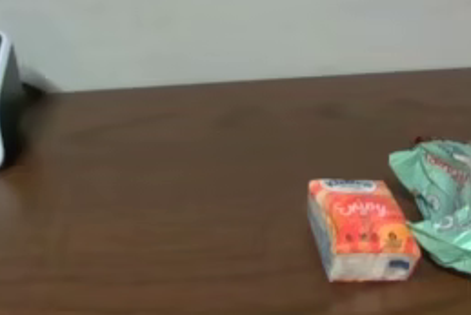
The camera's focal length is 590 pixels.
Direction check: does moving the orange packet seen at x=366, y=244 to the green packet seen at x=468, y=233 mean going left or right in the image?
right
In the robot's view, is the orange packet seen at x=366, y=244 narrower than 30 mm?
no
